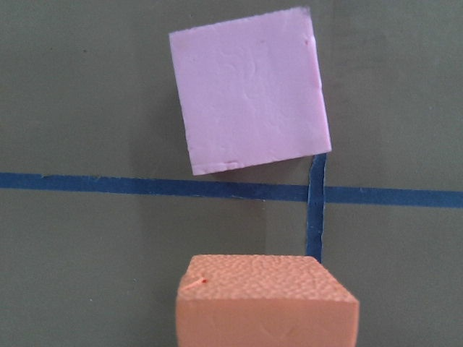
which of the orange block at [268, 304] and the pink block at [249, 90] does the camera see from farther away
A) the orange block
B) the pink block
B)
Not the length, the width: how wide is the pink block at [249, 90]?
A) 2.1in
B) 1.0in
A)
